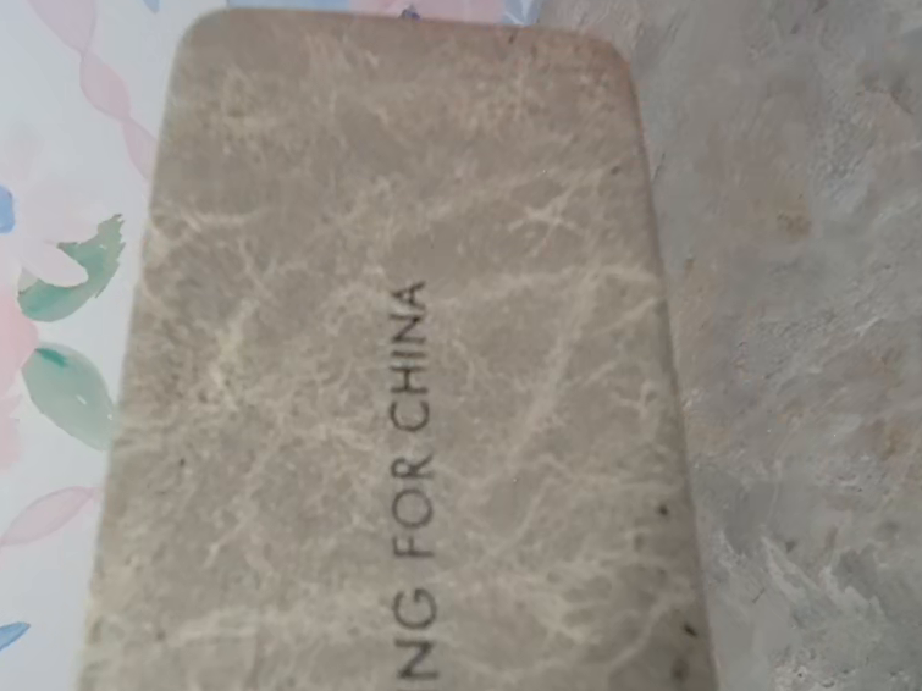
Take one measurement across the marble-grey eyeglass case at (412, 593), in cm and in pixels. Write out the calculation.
Actual span ≈ 6.1 cm
Edges: (92, 593), (702, 593)
Span in the image = 702 − 92 = 610 px
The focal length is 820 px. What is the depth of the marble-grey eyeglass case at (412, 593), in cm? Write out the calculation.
Depth = focal length × actual span ÷ span in the image = 820 × 6.1 ÷ 610 = 8.2 cm
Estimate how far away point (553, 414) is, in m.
0.091
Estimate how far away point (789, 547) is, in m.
0.339
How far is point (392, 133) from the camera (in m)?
0.106
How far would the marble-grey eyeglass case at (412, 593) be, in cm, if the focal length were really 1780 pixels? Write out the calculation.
Depth = focal length × actual span ÷ span in the image = 1780 × 6.1 ÷ 610 = 17.8 cm
